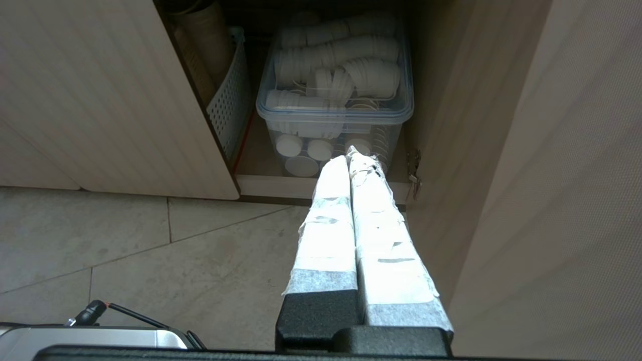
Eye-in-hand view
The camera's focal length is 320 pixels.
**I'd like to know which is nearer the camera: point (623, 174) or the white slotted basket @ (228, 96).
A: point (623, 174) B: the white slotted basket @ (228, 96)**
A

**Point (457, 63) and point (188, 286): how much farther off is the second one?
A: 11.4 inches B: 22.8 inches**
A

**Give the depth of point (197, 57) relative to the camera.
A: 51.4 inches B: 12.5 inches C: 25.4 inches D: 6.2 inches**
C

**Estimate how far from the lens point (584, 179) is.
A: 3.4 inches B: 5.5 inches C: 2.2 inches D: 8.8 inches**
D

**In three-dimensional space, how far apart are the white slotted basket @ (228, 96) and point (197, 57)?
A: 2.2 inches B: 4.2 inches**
B

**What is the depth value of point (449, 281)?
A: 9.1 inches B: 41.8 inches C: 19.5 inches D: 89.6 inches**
C

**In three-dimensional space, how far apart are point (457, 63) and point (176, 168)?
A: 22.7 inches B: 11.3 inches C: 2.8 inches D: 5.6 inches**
A

